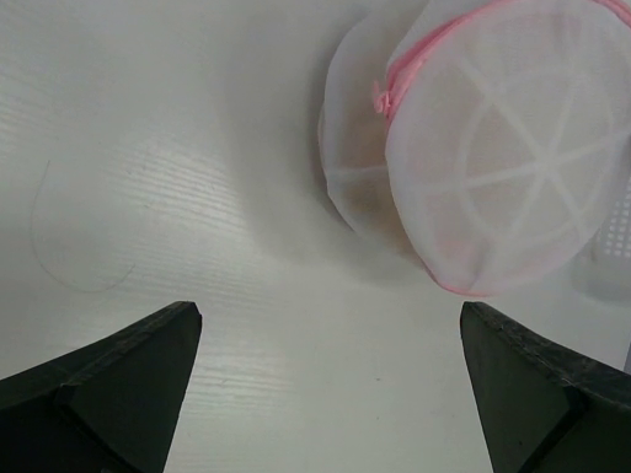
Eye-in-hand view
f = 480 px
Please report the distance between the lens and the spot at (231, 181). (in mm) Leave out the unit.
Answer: 287
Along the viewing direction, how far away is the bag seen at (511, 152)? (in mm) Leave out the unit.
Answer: 226
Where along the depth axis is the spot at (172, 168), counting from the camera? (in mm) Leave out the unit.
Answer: 266
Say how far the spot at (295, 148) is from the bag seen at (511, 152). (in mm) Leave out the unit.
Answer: 137
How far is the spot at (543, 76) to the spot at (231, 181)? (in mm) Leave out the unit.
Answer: 174
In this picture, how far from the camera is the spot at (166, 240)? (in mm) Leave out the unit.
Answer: 269
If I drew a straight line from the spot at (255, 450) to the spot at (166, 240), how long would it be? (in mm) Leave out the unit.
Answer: 157
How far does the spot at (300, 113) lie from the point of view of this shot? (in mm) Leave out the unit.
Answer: 311
